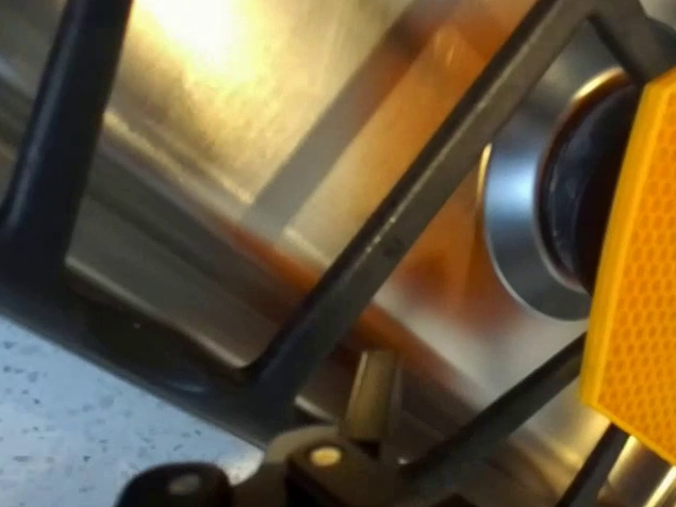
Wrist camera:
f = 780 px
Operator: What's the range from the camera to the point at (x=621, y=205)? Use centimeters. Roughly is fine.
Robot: 22 cm.
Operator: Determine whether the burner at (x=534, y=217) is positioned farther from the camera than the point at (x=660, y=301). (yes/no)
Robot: Yes.
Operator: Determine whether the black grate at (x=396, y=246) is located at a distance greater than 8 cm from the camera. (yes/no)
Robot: Yes.
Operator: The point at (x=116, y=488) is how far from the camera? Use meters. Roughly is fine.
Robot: 0.23 m.
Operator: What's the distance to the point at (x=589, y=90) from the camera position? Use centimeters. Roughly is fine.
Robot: 28 cm.
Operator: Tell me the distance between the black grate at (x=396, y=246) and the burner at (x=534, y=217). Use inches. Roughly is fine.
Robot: 4 in.
